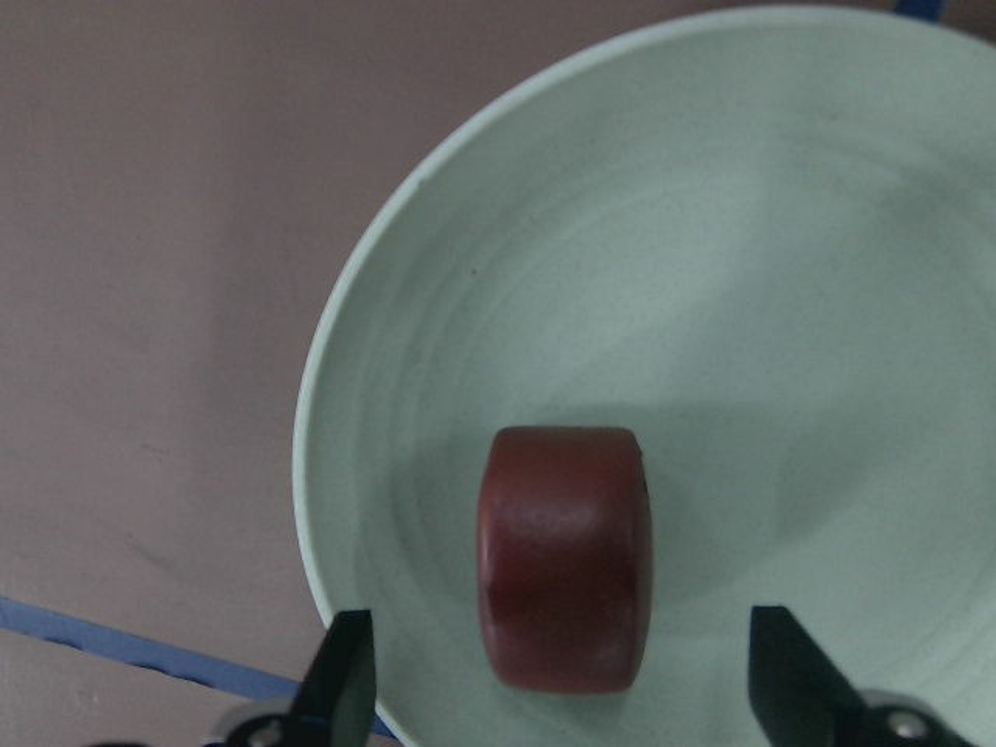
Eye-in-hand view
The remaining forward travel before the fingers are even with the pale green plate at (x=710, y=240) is 0.5 inches.
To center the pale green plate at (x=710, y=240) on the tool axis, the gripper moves 1.4 inches to the right and 3.5 inches up.
